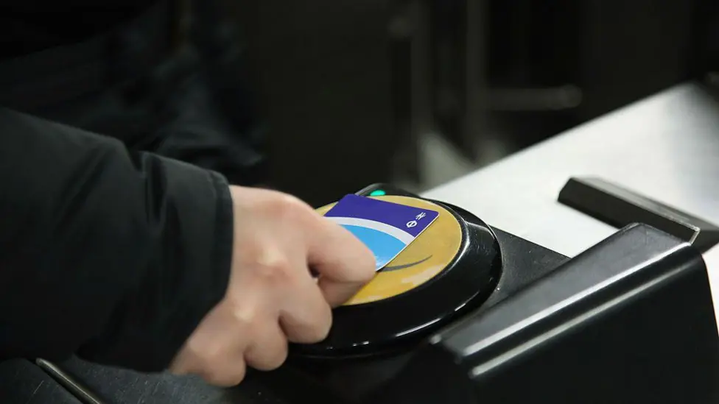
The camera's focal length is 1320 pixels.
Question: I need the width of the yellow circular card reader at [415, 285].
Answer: The estimated width of the yellow circular card reader at [415, 285] is 12.2 cm.

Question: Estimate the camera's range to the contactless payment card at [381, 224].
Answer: The contactless payment card at [381, 224] is at a depth of 77.8 cm.

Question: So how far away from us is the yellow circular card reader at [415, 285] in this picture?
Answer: From the lens, the yellow circular card reader at [415, 285] is about 71.3 cm away.

